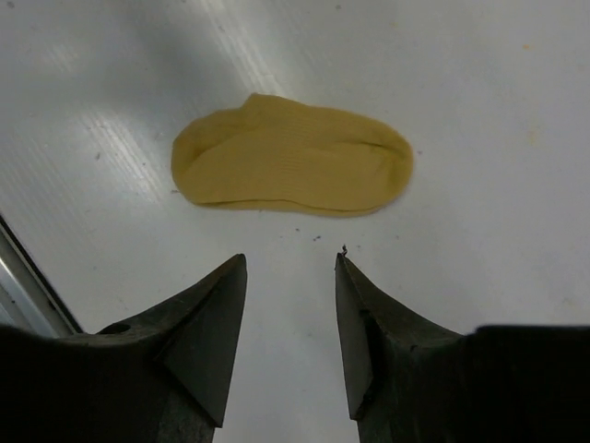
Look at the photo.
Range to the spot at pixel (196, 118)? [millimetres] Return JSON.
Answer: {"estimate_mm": 259}
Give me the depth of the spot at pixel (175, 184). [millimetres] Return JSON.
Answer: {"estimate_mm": 255}
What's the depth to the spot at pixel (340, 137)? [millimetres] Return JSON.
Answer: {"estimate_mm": 259}
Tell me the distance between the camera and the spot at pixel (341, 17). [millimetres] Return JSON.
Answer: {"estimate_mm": 266}
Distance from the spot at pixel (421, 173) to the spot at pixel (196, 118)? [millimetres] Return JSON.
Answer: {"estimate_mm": 173}
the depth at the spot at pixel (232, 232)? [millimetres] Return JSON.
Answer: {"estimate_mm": 268}
